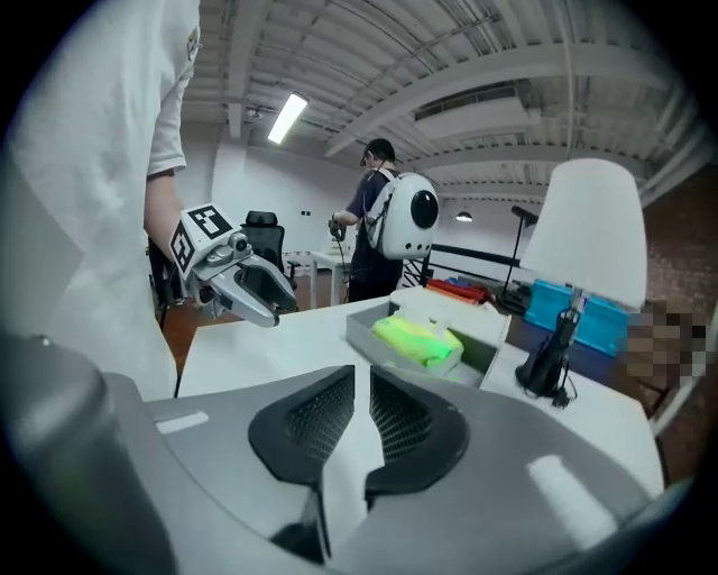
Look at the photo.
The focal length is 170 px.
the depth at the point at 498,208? I'd say 368.9cm.
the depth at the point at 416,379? I'd say 8.4cm.
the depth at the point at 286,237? I'd say 337.2cm.
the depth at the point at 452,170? I'd say 338.4cm.
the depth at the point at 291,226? I'd say 337.0cm.
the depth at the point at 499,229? I'd say 373.3cm.
